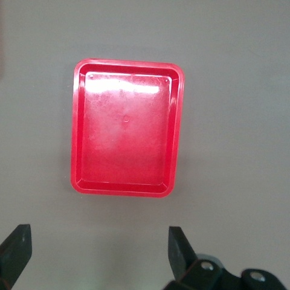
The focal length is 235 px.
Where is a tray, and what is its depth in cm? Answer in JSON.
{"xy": [128, 129], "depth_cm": 60.4}
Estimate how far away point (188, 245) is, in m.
0.124
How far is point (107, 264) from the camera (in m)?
0.665
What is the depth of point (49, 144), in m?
0.613
